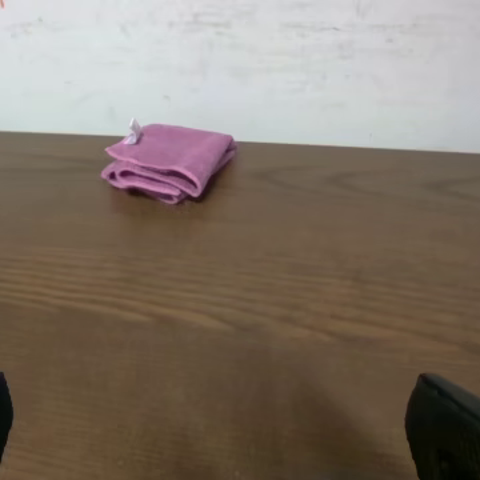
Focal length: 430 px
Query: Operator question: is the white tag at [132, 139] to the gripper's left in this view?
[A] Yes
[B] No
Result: A
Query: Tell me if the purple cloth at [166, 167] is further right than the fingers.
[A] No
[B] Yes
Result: A
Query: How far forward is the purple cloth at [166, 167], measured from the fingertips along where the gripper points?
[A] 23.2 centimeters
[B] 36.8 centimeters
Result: B
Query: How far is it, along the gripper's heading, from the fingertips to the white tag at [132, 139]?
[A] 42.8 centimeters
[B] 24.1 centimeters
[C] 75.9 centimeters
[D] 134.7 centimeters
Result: A
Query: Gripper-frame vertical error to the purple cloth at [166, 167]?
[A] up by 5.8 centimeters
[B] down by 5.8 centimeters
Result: B
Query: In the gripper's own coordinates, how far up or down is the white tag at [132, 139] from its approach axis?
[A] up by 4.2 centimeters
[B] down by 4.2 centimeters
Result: B
